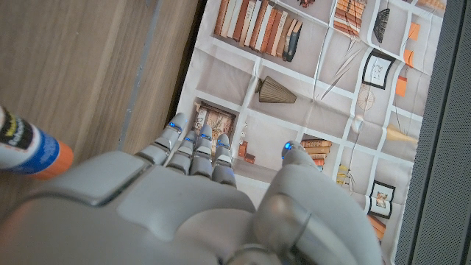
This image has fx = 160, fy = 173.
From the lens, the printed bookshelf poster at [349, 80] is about 21 inches away.
